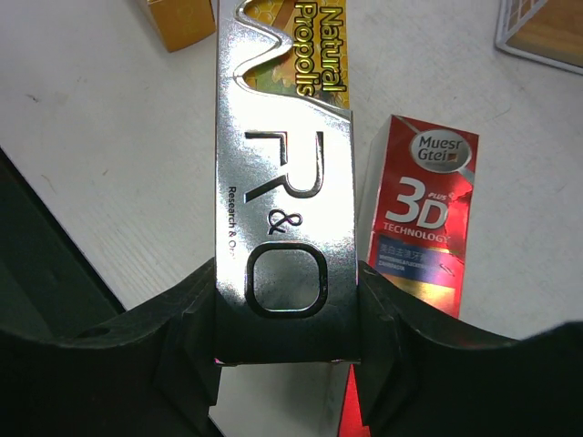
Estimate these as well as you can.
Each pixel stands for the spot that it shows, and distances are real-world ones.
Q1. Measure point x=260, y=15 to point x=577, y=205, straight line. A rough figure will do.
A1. approx. 25 cm

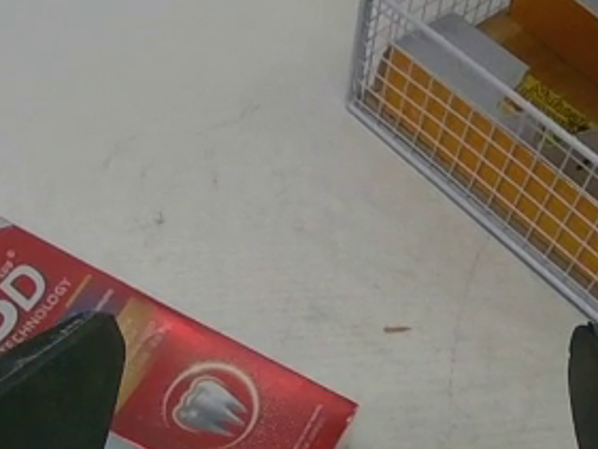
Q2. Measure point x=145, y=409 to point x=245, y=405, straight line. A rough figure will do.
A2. approx. 4 cm

